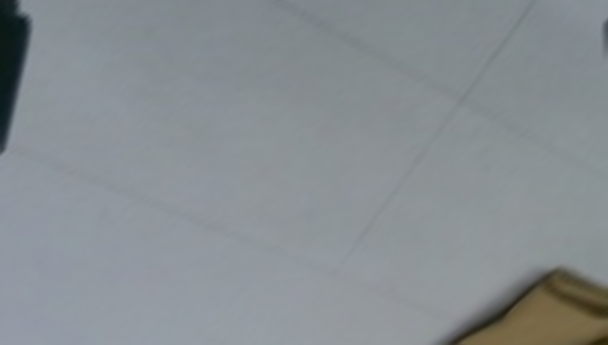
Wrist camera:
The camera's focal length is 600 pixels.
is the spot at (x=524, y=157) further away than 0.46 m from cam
No.
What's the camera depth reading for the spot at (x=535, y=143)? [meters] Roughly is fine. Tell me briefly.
0.21 m or so.
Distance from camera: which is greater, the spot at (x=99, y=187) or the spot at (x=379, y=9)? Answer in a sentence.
That's the spot at (x=99, y=187).
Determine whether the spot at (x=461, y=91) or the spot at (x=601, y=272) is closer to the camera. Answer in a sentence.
The spot at (x=461, y=91) is closest.
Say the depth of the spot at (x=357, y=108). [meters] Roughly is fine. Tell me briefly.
0.21 m or so.
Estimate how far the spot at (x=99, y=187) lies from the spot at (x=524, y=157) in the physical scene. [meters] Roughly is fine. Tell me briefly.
Approximately 0.16 m.
